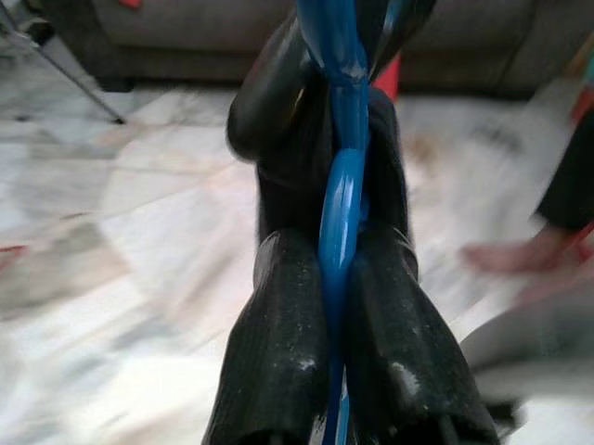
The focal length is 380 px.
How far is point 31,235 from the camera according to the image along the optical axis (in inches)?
41.08

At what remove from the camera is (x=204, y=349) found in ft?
2.750

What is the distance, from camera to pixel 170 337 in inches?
33.62

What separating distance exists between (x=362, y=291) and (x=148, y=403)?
866 mm

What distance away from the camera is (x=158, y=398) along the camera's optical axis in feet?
2.574

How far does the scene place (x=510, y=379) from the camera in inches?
12.06

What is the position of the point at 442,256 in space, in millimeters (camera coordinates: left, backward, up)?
(-370, -972, -90)

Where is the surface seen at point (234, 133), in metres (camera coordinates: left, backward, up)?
(0.018, -0.101, 0.024)

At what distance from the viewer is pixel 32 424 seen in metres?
0.777

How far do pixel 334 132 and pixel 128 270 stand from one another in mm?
993

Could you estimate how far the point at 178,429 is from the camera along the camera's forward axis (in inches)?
29.52

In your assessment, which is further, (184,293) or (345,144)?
(184,293)

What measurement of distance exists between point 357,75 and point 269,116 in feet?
0.089

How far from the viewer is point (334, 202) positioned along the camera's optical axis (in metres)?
0.084

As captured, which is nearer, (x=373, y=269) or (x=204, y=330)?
(x=373, y=269)

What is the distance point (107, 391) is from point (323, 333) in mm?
913

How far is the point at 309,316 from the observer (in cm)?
6.2

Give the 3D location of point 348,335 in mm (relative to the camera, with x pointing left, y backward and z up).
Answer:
(-9, -69, -21)

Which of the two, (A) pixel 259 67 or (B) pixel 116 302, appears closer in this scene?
(A) pixel 259 67

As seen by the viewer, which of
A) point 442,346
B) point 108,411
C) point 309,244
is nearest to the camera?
point 442,346

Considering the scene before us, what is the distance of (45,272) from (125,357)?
348 mm

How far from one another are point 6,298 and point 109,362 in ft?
1.125

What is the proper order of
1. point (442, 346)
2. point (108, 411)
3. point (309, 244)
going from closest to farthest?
point (442, 346) < point (309, 244) < point (108, 411)
